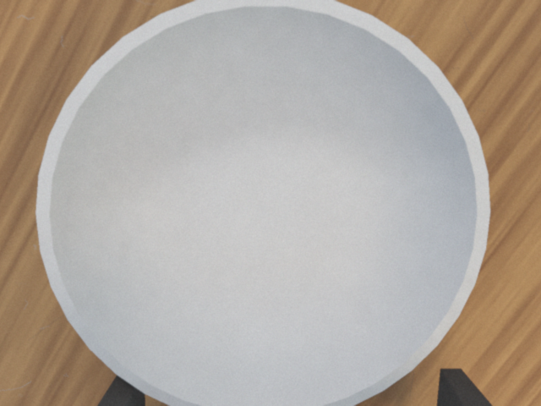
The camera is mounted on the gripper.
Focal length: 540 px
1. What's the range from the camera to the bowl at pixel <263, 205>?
0.15 m.
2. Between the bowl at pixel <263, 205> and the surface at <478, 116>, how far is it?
0.06 m.
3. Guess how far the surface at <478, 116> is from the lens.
0.15 m.
